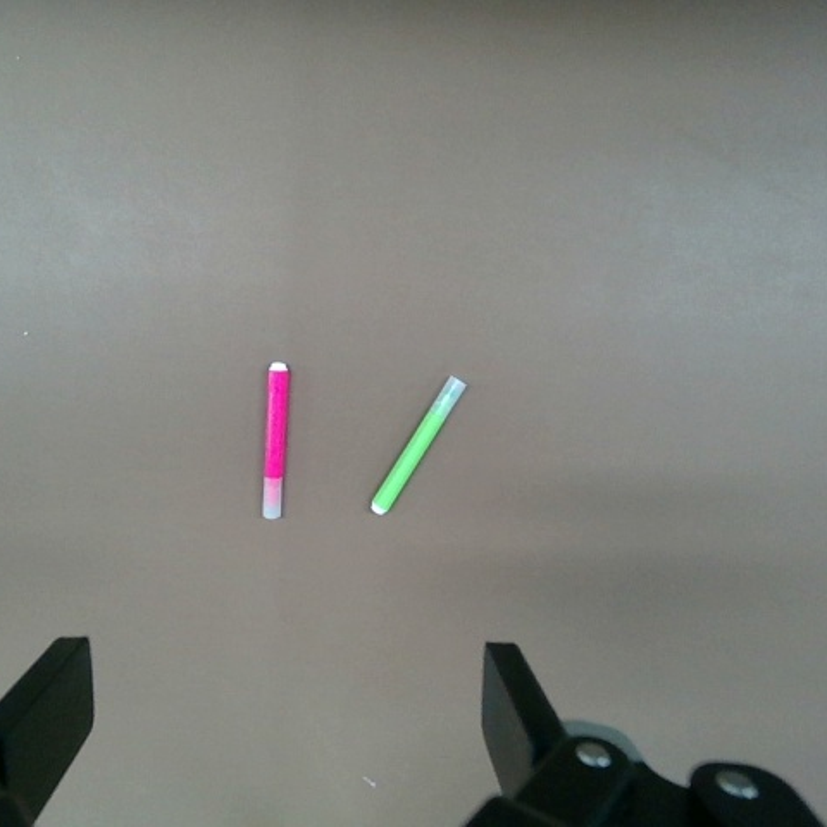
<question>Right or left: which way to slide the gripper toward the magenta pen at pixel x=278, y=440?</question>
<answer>left</answer>
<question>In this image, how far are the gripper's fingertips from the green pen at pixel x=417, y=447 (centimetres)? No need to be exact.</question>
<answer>40cm</answer>
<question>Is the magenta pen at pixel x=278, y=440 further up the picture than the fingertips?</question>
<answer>yes</answer>
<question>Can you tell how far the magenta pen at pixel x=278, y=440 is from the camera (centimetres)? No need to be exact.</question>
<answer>56cm</answer>
